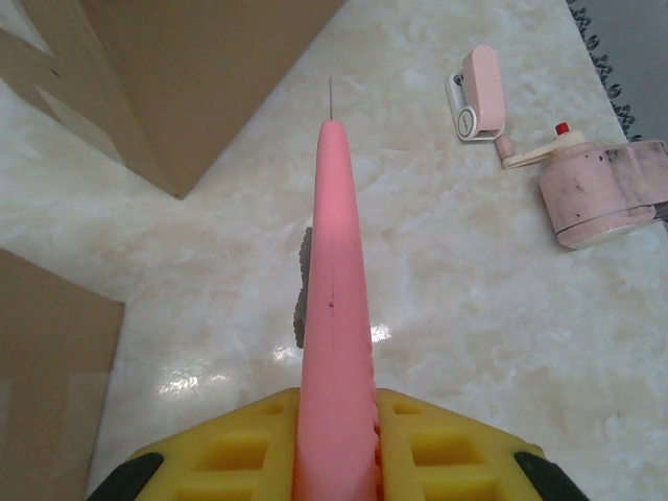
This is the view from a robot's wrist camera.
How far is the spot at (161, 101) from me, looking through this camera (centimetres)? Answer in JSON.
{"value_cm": 18.3}
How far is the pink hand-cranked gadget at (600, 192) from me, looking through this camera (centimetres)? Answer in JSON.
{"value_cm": 28.1}
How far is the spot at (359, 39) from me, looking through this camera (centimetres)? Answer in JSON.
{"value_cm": 33.5}
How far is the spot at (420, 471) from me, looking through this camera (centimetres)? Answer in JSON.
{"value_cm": 6.1}
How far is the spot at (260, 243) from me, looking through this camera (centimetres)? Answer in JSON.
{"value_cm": 27.8}
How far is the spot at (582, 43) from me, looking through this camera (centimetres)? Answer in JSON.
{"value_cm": 38.6}
